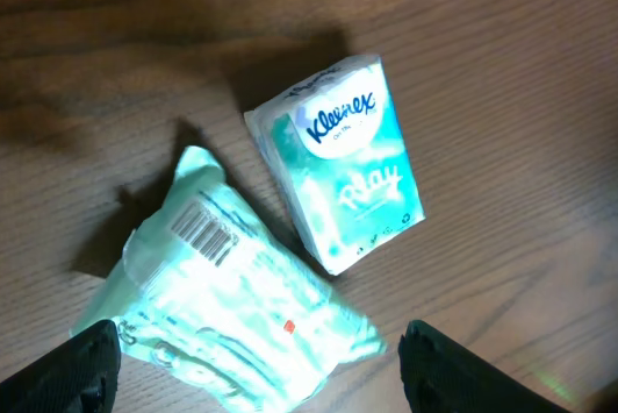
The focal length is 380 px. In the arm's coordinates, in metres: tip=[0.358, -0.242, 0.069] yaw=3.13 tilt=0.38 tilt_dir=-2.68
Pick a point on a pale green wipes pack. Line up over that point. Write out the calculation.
Pale green wipes pack: pixel (224, 312)
Going straight down, the gripper lands at: (215, 274)
Error right in the picture ~ 0.003 m
Error up in the picture ~ -0.016 m
Picture right, in the arm's axes = (cos(yaw), sin(yaw)) = (cos(3.13), sin(3.13)) = (-1.000, 0.012)
Picture up, in the arm's axes = (-sin(yaw), cos(yaw)) = (-0.012, -1.000)
Move = error right * picture right + error up * picture up = 0.003 * (-1.000, 0.012) + (-0.016) * (-0.012, -1.000) = (-0.003, 0.016) m
Target = tip + move = (0.358, -0.242) + (-0.003, 0.016) = (0.355, -0.226) m
Distance to move = sqrt((-0.003)**2 + 0.016**2) = 0.016 m
Lined up before the move (within 0.02 m)? 0.016 < 0.02, so yes
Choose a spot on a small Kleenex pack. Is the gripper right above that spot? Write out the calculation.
Small Kleenex pack: pixel (325, 130)
Going straight down, the gripper lands at: (215, 274)
Error right in the picture ~ 0.040 m
Error up in the picture ~ 0.048 m
Picture right, in the arm's axes = (cos(yaw), sin(yaw)) = (cos(3.13), sin(3.13)) = (-1.000, 0.012)
Picture up, in the arm's axes = (-sin(yaw), cos(yaw)) = (-0.012, -1.000)
Move = error right * picture right + error up * picture up = 0.040 * (-1.000, 0.012) + 0.048 * (-0.012, -1.000) = (-0.041, -0.048) m
Target = tip + move = (0.358, -0.242) + (-0.041, -0.048) = (0.317, -0.290) m
Distance to move = sqrt((-0.041)**2 + (-0.048)**2) = 0.063 m
Lined up (within 0.02 m)? 0.063 >= 0.02, so no
